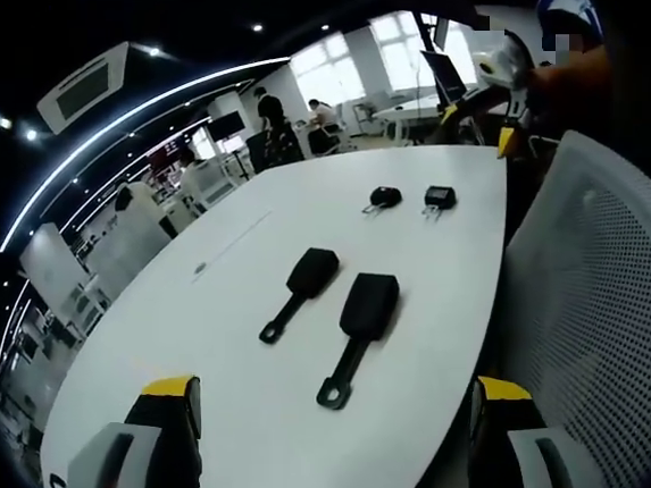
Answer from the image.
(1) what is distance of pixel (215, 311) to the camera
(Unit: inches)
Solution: 14.9 in
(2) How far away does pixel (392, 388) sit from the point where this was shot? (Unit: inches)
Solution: 7.3 in
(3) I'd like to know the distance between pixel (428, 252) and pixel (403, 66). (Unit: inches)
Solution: 173.4 in
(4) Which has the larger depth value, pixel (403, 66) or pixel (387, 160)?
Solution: pixel (403, 66)
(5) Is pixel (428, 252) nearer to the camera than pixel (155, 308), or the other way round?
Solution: pixel (428, 252)
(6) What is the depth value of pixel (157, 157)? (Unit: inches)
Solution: 153.6 in
